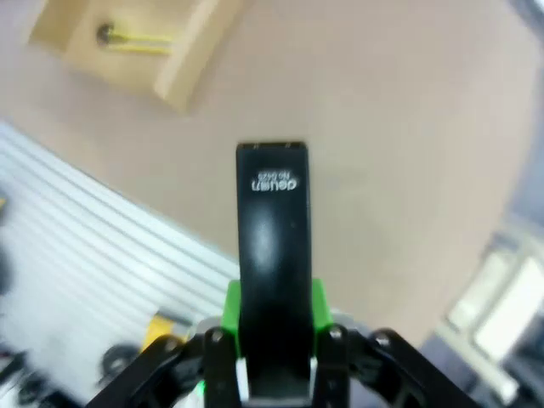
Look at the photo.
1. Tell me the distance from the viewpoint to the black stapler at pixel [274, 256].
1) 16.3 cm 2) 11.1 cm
2
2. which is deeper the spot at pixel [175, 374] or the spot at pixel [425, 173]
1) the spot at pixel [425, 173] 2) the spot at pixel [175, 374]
1
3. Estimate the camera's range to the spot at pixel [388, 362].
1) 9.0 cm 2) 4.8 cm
1
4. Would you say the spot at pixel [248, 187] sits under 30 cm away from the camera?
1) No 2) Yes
2
